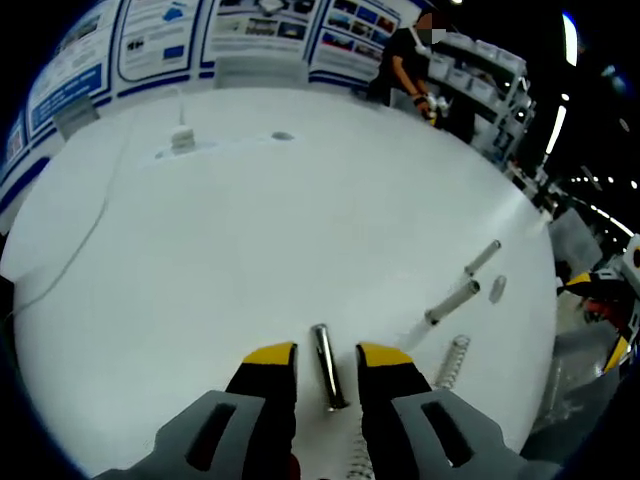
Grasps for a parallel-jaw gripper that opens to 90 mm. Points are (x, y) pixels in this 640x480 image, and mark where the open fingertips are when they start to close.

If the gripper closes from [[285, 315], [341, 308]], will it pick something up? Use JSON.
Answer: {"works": false, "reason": "misses"}

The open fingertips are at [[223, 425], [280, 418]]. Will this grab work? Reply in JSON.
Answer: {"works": false, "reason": "misses"}

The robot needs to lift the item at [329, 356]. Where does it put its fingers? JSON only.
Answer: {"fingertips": [[303, 370], [349, 363]]}

